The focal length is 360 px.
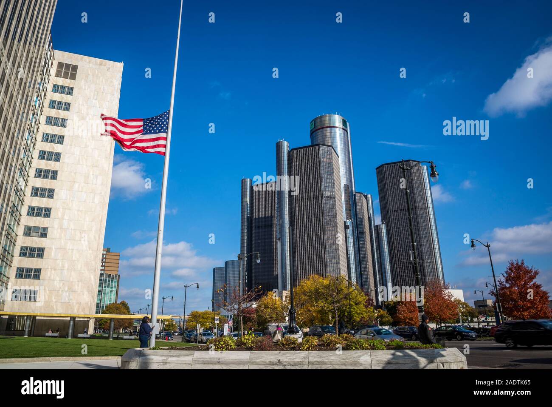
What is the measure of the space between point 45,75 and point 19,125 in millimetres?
22960

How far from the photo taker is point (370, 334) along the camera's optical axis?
2323 cm

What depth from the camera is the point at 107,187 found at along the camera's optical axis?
68062 millimetres

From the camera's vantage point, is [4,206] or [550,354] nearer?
[550,354]

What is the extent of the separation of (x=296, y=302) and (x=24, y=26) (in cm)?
6454

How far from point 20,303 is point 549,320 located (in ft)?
215

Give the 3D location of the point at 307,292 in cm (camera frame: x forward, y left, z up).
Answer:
(7194, -627, -1782)

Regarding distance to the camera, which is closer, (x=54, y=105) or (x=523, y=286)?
(x=523, y=286)

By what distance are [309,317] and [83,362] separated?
55.9 meters

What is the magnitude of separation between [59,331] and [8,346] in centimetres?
4295

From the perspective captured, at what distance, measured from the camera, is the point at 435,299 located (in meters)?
59.3

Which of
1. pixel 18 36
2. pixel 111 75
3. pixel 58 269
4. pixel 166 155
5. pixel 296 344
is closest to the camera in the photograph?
pixel 296 344

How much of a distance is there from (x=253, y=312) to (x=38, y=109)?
161ft

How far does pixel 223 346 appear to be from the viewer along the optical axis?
13.2 meters

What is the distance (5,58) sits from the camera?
115 ft

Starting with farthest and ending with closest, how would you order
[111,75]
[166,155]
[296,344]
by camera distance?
[111,75] > [166,155] > [296,344]

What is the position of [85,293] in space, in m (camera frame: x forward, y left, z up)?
(60.06, 32.00, -15.02)

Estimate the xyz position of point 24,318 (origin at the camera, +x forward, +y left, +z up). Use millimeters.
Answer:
(57188, 40165, -18371)

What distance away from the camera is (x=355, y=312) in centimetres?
6369

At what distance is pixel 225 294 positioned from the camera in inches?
1727

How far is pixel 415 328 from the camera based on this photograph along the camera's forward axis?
36625mm

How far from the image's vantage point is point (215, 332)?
60750 millimetres
